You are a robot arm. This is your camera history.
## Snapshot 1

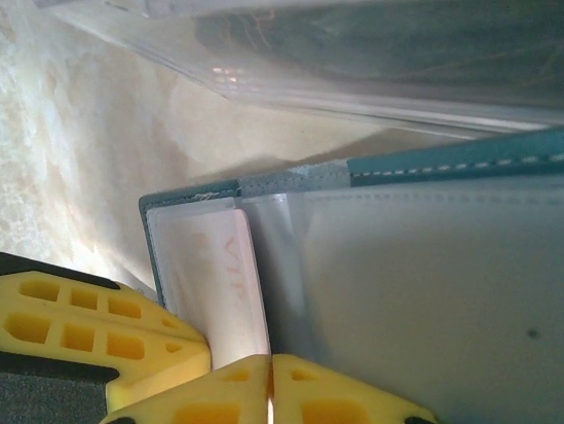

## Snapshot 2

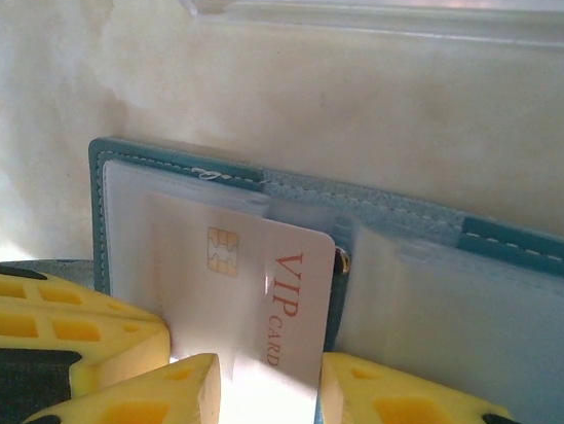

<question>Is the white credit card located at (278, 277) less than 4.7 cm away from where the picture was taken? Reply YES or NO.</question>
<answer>NO.</answer>
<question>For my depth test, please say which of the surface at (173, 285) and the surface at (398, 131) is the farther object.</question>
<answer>surface at (173, 285)</answer>
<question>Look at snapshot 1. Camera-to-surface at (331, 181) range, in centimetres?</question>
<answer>8.0</answer>
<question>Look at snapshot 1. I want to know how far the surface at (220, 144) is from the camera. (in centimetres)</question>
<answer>11.4</answer>
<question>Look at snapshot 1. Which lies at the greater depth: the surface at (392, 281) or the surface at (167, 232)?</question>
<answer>surface at (167, 232)</answer>
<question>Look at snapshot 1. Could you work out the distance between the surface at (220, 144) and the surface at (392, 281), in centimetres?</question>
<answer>6.4</answer>
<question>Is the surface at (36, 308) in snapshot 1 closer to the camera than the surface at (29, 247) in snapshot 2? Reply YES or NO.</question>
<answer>YES.</answer>
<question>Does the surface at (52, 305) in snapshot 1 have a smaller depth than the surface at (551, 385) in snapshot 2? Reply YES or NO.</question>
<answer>NO.</answer>
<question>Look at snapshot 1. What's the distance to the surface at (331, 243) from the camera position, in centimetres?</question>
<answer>8.2</answer>
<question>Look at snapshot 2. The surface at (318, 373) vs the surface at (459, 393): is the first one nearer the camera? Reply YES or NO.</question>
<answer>NO.</answer>
